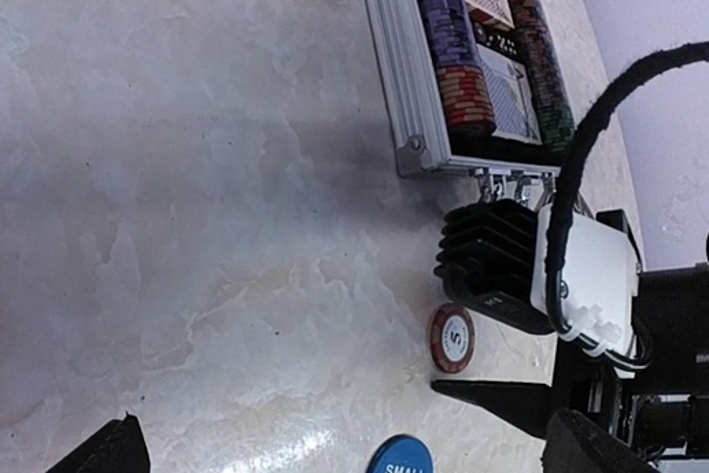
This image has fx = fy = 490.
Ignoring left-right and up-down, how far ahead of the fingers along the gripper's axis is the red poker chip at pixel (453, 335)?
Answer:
13.9 centimetres from the fingertips.
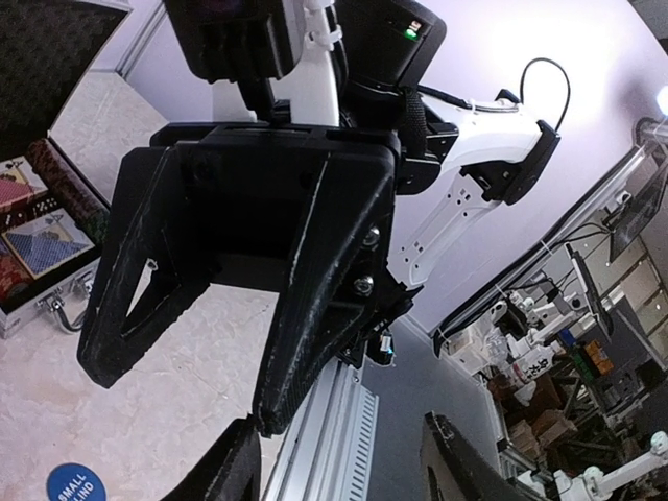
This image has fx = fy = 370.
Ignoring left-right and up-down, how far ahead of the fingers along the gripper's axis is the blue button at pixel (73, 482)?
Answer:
3.3 centimetres from the fingertips.
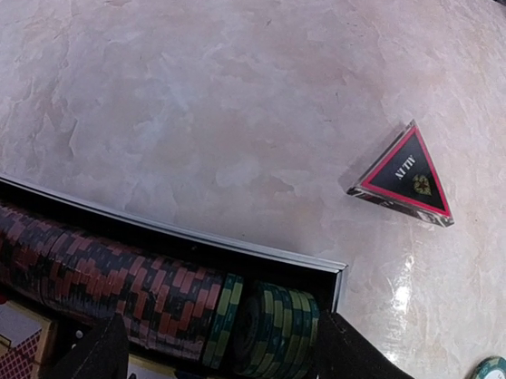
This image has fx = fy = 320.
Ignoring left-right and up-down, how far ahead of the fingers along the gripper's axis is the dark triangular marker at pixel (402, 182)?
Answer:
7.6 centimetres from the fingertips.
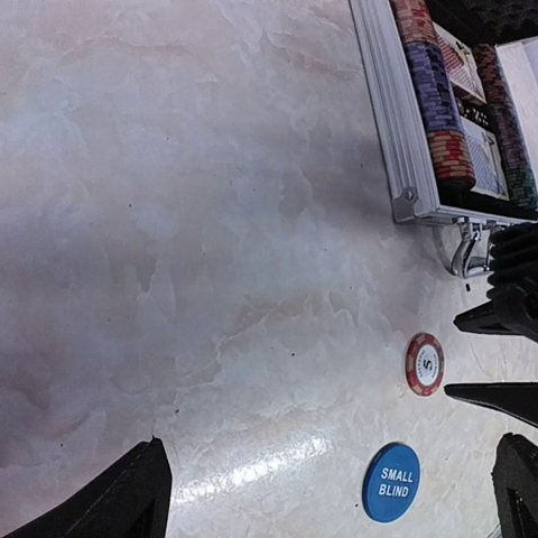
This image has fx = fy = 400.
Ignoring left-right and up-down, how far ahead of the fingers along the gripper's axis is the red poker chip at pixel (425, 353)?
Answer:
13.0 centimetres from the fingertips.
